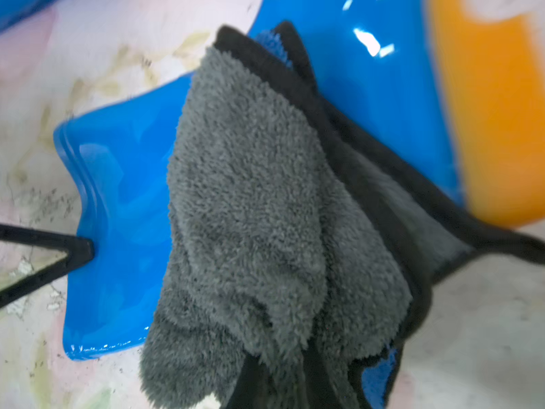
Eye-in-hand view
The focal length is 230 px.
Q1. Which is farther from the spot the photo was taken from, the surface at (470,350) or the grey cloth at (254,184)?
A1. surface at (470,350)

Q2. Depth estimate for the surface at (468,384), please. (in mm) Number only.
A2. 116

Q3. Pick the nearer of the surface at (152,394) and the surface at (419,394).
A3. surface at (152,394)

